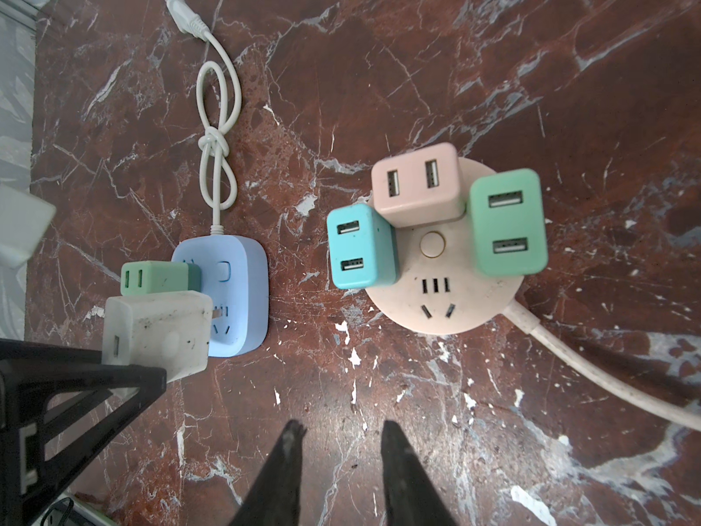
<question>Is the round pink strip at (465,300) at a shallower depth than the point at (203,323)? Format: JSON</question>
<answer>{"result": true}</answer>
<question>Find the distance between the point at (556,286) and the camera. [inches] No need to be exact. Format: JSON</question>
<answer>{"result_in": 7}</answer>
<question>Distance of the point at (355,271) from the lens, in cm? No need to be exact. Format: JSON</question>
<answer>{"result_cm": 15}</answer>
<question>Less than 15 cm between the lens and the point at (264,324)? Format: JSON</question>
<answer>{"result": false}</answer>
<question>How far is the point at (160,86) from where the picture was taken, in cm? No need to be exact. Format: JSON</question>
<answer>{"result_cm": 34}</answer>
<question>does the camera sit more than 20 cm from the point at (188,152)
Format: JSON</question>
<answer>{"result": true}</answer>
